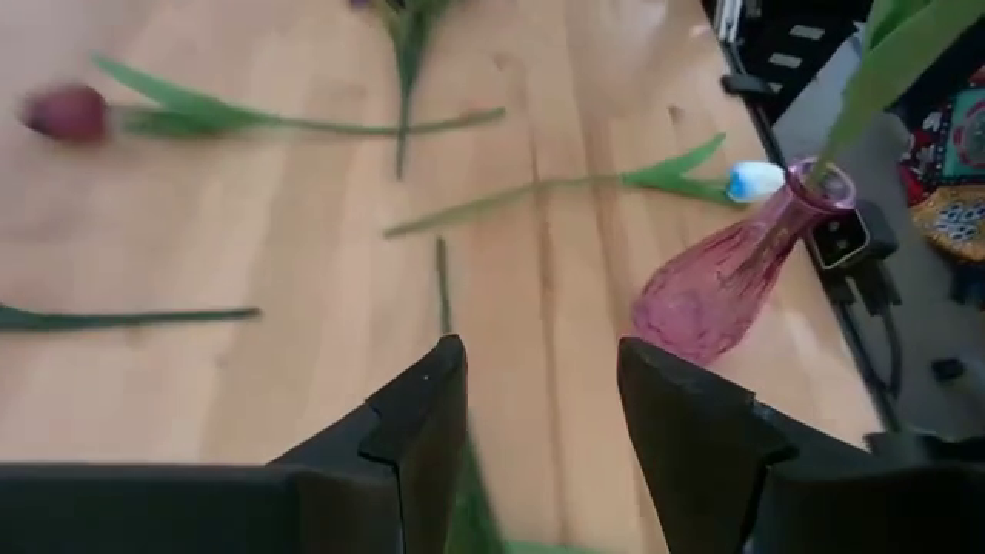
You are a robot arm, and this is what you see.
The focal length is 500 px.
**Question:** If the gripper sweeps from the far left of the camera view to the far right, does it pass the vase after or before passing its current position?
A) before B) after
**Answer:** B)

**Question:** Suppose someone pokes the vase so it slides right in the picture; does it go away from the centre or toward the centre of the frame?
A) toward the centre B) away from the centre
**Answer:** B)

